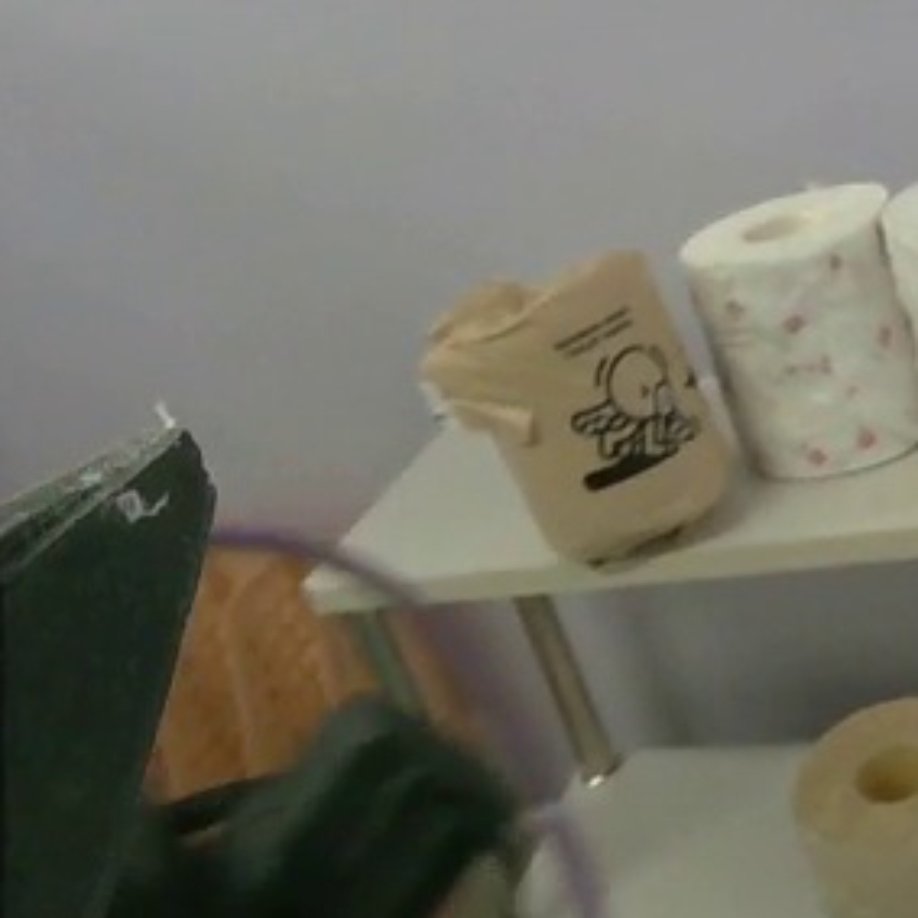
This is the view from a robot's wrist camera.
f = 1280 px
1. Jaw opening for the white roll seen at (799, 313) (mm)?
Maybe 91 mm.
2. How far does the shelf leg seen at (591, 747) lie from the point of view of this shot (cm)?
90.6 cm or so.
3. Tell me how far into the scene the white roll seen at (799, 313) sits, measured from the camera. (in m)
0.585 m, roughly.
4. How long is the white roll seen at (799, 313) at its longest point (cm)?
I'd say 14.1 cm.
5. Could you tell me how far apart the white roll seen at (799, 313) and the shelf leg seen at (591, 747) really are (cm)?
The distance is about 45.9 cm.
